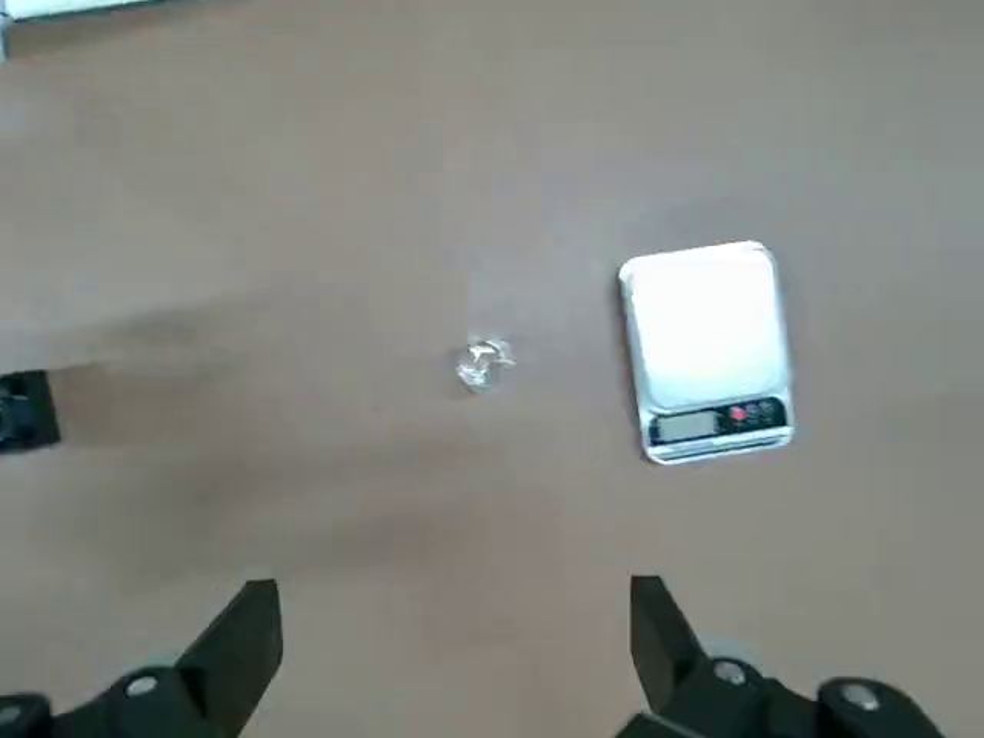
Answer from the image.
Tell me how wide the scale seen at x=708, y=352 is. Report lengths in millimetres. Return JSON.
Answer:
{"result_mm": 151}
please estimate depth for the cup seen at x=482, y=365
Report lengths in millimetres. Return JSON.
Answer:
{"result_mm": 595}
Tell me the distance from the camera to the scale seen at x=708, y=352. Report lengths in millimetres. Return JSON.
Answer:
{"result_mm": 566}
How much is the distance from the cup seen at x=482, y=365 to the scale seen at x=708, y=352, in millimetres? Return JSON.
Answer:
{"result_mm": 218}
